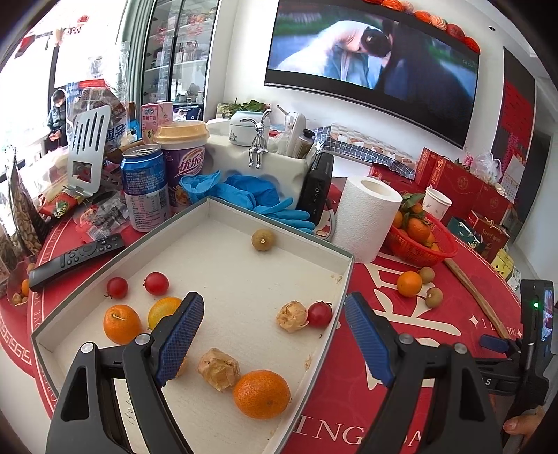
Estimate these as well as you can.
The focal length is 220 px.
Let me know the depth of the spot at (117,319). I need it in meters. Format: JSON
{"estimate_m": 0.125}

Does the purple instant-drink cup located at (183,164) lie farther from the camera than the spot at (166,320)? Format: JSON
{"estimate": true}

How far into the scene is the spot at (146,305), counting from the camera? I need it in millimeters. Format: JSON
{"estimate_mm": 173}

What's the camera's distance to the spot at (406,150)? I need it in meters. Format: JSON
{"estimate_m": 1.502}

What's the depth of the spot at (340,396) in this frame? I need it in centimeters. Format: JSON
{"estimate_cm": 13.6}

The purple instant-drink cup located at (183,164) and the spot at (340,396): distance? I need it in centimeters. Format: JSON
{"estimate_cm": 31.6}

